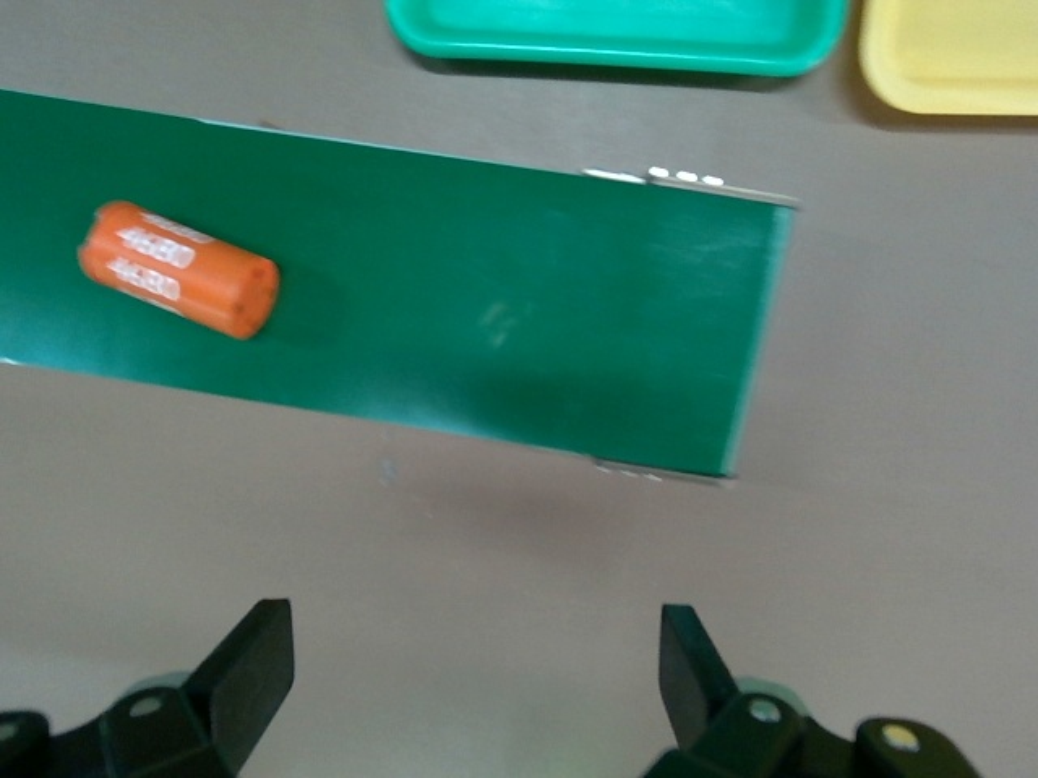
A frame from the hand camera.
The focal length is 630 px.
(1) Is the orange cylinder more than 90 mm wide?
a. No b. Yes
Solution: a
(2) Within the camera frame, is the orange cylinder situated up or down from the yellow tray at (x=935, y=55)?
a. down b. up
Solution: a
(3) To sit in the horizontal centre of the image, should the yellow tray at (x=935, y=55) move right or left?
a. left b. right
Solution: a
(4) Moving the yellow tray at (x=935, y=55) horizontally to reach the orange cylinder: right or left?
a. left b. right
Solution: a
